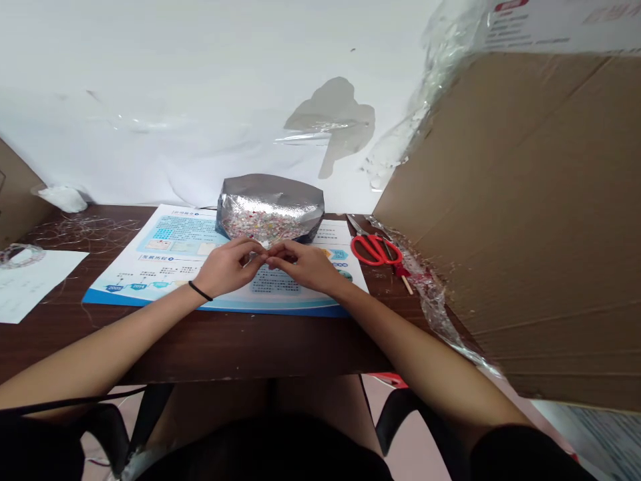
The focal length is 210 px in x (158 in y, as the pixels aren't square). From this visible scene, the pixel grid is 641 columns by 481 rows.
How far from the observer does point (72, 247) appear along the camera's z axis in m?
0.301

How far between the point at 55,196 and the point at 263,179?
39.7 cm

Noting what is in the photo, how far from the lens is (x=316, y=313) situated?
31.6cm

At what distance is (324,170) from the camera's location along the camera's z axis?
0.427 m

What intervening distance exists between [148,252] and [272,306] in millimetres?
251

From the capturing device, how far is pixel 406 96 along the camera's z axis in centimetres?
33.2

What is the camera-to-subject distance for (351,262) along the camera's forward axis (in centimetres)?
41.8

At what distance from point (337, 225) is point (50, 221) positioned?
22.87 inches

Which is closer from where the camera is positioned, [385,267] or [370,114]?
[370,114]

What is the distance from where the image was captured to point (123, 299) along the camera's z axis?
26.0 centimetres

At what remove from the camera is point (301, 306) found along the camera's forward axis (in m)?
0.309

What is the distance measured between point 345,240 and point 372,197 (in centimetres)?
15.3

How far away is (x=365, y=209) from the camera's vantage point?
54.8 centimetres

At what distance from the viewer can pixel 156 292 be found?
0.911 ft

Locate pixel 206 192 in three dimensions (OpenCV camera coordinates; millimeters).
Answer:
(-228, -129, 395)

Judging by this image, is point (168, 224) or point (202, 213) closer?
point (168, 224)

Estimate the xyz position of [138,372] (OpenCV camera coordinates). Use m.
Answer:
(-0.212, 0.207, 0.214)

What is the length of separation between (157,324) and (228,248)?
140mm

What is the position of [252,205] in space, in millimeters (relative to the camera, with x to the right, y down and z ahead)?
(-150, -103, 453)

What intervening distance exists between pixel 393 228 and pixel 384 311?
0.901ft
